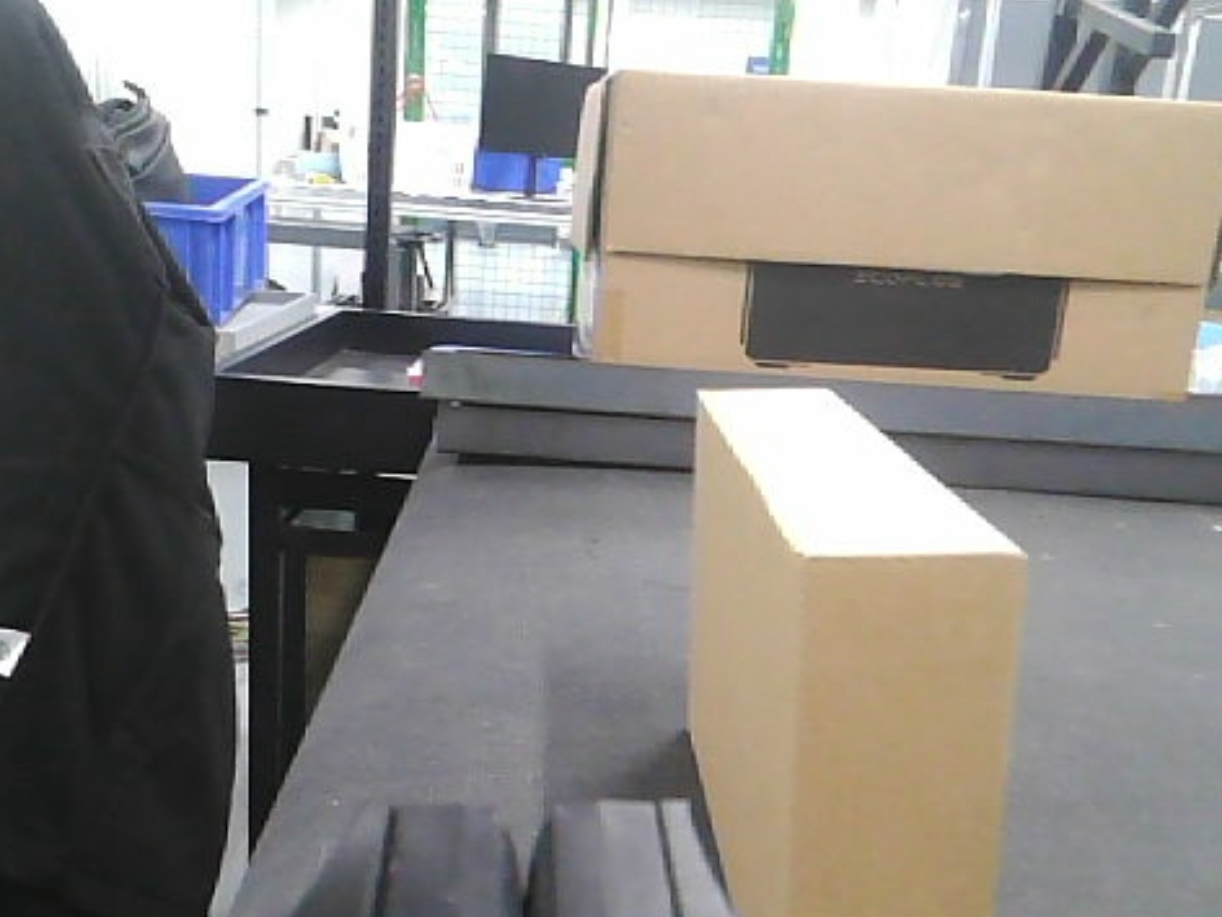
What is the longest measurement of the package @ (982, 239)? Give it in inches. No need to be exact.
19

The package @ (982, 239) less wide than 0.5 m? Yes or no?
yes

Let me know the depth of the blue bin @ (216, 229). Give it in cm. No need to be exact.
179

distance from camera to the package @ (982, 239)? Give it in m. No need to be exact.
1.00

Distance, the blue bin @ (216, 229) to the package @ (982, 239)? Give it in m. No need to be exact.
1.11

